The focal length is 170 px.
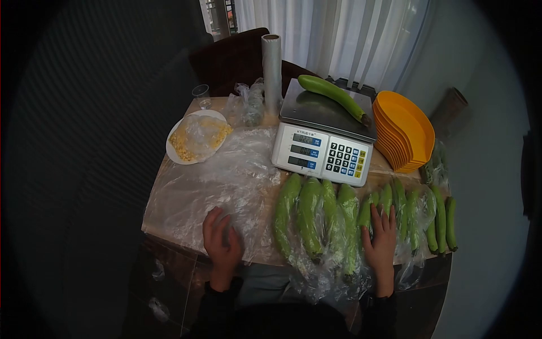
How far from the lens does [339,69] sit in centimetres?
162.2

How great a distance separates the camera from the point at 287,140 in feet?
1.55

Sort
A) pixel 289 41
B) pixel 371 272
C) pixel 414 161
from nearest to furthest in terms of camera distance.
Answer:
pixel 371 272 < pixel 414 161 < pixel 289 41

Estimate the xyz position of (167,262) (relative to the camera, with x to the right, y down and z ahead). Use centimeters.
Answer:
(-76.1, 65.1, 100.6)

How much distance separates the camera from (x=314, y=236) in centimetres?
38.6

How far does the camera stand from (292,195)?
43.5cm

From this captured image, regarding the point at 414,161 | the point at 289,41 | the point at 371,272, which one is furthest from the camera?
the point at 289,41

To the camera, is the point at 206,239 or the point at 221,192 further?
the point at 221,192

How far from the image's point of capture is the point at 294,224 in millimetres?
425

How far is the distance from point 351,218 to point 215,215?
1.095ft

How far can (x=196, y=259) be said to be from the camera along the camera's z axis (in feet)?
3.50

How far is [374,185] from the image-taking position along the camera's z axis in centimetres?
46.6

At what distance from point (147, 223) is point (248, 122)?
0.47 m

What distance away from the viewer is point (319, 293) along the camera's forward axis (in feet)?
1.10

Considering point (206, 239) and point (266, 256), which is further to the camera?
point (266, 256)

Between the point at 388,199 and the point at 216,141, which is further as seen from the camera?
the point at 216,141

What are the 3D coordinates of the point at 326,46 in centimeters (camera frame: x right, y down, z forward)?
(59.0, -135.8, 139.1)

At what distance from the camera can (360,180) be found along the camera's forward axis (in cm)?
44.9

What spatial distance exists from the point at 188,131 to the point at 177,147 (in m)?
0.12

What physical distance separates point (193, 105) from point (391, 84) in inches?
82.32

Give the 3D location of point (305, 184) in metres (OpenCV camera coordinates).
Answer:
(0.094, 0.024, 0.461)

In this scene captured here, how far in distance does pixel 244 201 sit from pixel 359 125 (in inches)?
15.56

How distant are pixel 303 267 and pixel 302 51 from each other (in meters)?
1.98
